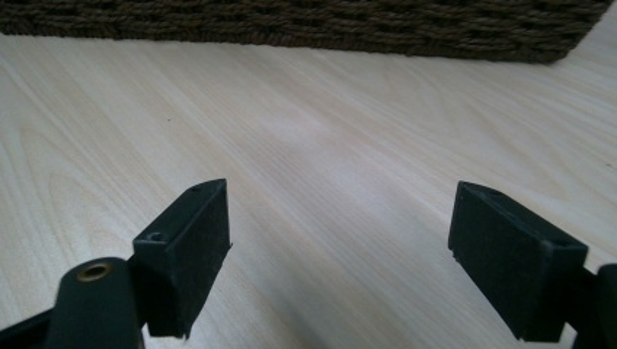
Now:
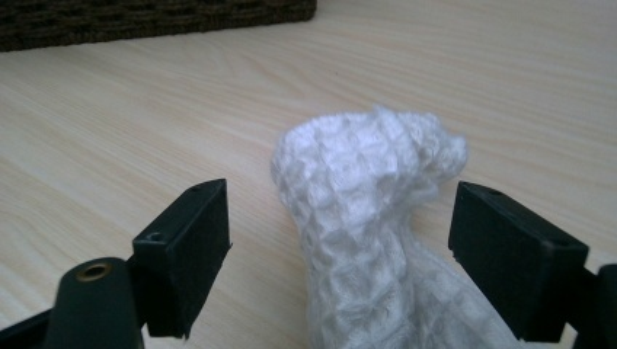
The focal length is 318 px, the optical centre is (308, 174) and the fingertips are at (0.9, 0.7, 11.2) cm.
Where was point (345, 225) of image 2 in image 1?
out of view
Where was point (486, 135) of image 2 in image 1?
out of view
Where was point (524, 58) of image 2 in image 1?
out of view
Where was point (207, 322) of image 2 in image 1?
out of view
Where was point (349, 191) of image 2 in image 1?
out of view
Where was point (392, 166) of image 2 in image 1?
out of view
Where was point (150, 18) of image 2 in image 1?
[356, 30]
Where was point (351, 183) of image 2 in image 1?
out of view
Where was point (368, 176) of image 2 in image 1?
out of view
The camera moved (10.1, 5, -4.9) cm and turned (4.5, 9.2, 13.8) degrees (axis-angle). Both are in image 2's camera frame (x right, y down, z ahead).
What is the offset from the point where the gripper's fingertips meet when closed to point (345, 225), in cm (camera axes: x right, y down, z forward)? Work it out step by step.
In image 1: out of view, so can't triangulate
Depth by eye ~ 9.5 cm
Right of the camera = (x - centre x) * depth / focal length = (345 - 308) * 9.5 / 318 = 1.1 cm
Down from the camera = (y - centre y) * depth / focal length = (225 - 174) * 9.5 / 318 = 1.5 cm
Offset = (right, down, depth) - fingertips = (1.1, 1.5, 9.5) - (0.9, 0.7, 11.2) = (0.2, 0.8, -1.7) cm
Would closing now pinch that exact spot? yes
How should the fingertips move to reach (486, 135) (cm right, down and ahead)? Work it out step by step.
In image 1: out of view, so can't triangulate
Depth by eye ~ 19.8 cm
Right of the camera = (x - centre x) * depth / focal length = (486 - 308) * 19.8 / 318 = 11.1 cm
Down from the camera = (y - centre y) * depth / focal length = (135 - 174) * 19.8 / 318 = -2.4 cm
Offset = (right, down, depth) - fingertips = (11.1, -2.4, 19.8) - (0.9, 0.7, 11.2) = (10.2, -3.1, 8.6) cm
Would closing now pinch that exact spot? no
